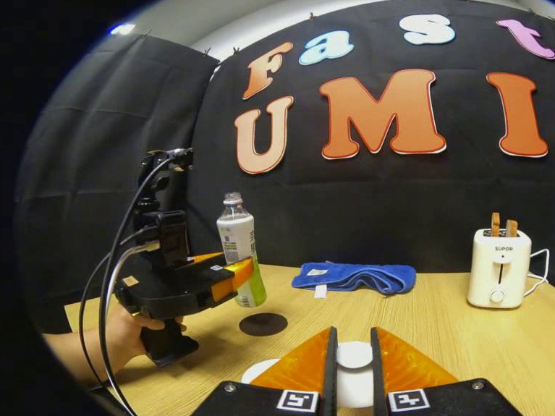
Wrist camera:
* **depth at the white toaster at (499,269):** 9.6 inches
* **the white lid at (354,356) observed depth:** 3.9 inches
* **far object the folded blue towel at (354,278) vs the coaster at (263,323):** The folded blue towel
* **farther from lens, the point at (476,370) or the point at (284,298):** The point at (284,298)
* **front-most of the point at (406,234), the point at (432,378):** The point at (432,378)
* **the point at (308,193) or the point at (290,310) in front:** The point at (290,310)
